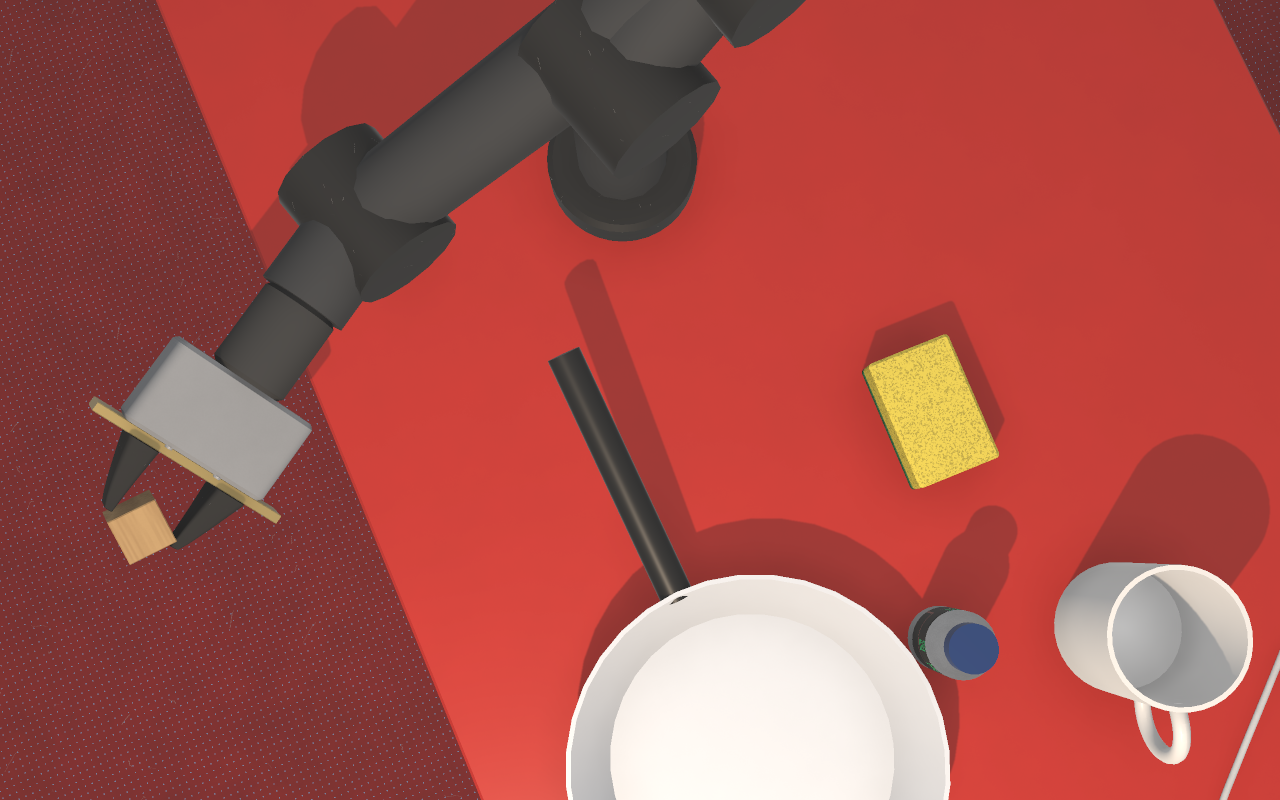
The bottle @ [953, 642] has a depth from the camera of 0.784 m.
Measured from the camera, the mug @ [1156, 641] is 0.869 m away.
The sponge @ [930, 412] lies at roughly 0.858 m from the camera.
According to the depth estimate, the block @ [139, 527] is 0.784 m from the camera.
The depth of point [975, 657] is 0.783 m.
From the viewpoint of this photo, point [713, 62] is 0.915 m away.
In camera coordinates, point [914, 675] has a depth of 0.829 m.
